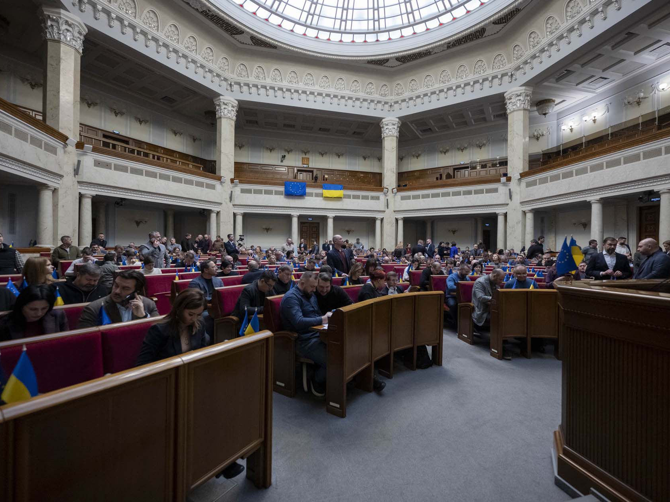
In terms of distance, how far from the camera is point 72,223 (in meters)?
10.2

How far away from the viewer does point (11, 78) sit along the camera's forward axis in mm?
12157

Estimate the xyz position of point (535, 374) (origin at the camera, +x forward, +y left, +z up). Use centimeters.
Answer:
(394, -242, -149)

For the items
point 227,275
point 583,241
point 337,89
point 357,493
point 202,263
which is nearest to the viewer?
point 357,493

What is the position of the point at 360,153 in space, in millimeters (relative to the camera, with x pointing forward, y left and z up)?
(22219, -1731, 6569)

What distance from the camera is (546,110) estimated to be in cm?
1627

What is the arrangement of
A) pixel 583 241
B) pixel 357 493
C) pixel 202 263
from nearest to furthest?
pixel 357 493, pixel 202 263, pixel 583 241

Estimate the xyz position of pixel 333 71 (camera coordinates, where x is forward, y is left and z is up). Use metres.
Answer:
(17.79, 0.05, 9.63)

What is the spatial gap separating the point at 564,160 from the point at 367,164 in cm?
1213

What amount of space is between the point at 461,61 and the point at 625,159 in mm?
9109

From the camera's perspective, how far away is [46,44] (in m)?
10.1

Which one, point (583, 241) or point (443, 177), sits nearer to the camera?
point (583, 241)

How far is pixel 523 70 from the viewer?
46.4 ft

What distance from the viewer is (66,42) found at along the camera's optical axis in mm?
10138

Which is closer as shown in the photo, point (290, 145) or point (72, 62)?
point (72, 62)

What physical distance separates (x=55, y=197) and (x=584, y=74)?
20010mm

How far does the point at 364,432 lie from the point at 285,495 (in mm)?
891

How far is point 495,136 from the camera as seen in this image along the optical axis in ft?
63.2

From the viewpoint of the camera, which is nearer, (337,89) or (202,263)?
(202,263)

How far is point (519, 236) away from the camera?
47.3 ft

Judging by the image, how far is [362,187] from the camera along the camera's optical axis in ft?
59.1

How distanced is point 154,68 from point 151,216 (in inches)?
257

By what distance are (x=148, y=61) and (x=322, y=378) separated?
47.7ft
